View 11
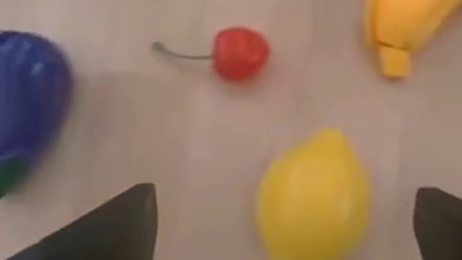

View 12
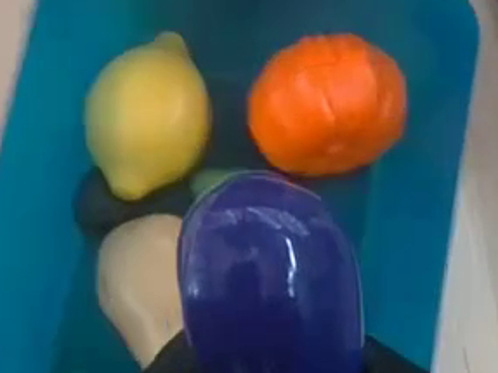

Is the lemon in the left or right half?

left

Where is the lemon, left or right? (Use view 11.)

right

